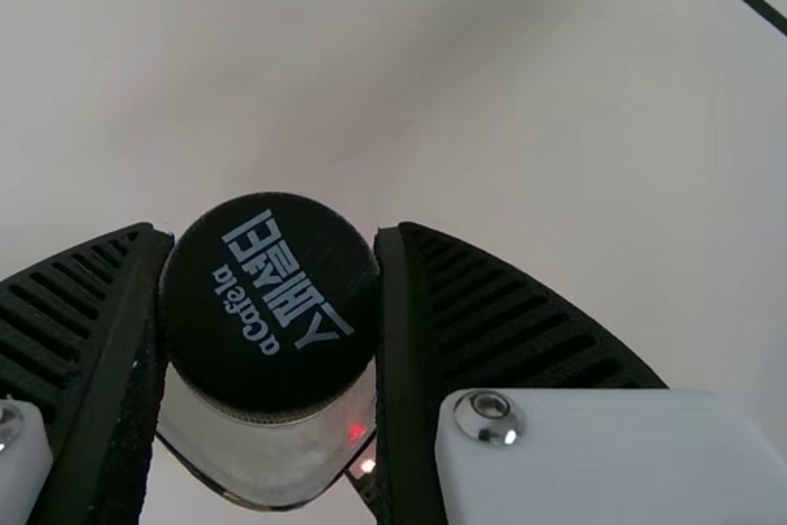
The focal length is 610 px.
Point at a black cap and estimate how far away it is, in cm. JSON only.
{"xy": [271, 287], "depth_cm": 10.6}
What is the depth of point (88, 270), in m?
0.11
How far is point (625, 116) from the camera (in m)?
0.40
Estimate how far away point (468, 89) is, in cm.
38.6
